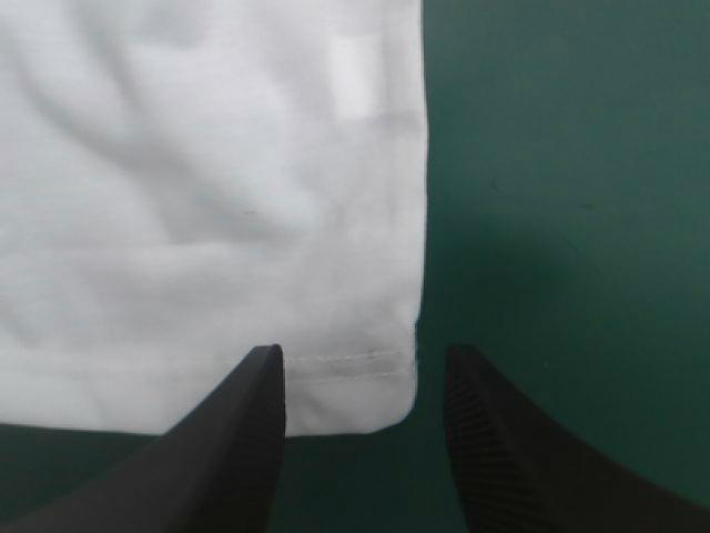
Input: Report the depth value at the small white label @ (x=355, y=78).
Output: Approx. 13.9 cm
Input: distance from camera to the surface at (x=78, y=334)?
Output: Approx. 15.6 cm
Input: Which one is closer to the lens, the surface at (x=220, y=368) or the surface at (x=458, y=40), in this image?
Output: The surface at (x=458, y=40)
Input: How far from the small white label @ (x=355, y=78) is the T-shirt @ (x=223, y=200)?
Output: Approx. 4.6 cm
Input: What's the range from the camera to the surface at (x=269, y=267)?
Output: Approx. 14.9 cm
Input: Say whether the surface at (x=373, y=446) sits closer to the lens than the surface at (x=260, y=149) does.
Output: No
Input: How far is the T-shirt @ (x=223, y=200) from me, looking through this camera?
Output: Approx. 14.2 cm
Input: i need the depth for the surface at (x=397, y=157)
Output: Approx. 14.4 cm
